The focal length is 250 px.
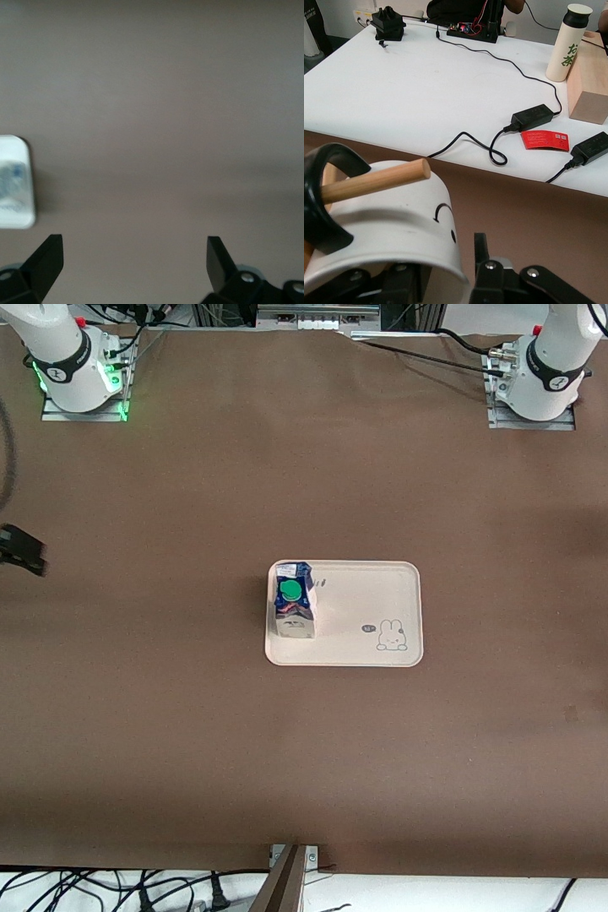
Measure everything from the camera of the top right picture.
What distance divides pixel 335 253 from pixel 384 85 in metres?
0.658

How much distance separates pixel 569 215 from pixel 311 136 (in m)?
0.584

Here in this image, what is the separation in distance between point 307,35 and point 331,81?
135.7cm

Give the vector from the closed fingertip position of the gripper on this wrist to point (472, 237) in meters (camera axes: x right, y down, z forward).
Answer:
(0.031, 0.085, 0.264)

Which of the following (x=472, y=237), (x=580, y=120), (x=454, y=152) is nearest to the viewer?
(x=472, y=237)

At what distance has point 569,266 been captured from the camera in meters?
0.398

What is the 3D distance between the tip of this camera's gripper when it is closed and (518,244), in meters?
0.297

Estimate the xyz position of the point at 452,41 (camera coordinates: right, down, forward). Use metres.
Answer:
(-0.012, -0.407, 0.907)

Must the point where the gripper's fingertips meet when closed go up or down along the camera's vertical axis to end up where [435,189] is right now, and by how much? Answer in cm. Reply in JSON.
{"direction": "up", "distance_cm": 3.9}

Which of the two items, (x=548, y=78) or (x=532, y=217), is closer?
(x=532, y=217)

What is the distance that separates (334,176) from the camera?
15.4 cm

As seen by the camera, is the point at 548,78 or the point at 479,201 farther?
the point at 548,78

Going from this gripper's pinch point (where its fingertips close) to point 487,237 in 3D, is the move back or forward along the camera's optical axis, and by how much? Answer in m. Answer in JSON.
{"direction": "forward", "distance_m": 0.264}

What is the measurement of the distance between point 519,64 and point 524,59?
0.129ft

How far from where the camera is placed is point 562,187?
500 millimetres

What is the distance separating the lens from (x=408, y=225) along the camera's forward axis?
0.131 m

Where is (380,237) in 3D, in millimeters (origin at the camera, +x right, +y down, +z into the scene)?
(-36, 42, 121)

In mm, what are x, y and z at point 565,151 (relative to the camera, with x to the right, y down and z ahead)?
(264, -1, 575)

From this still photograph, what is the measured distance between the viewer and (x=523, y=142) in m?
0.590

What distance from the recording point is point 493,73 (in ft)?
2.558

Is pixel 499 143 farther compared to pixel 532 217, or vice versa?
pixel 499 143

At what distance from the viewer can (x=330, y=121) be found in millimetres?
609

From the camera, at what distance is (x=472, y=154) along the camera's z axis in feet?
1.838

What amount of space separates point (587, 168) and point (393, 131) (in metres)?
0.459

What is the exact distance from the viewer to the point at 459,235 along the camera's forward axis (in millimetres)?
429

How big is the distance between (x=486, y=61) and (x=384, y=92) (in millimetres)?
358

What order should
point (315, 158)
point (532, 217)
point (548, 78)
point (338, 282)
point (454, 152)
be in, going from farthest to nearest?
point (548, 78), point (454, 152), point (532, 217), point (315, 158), point (338, 282)
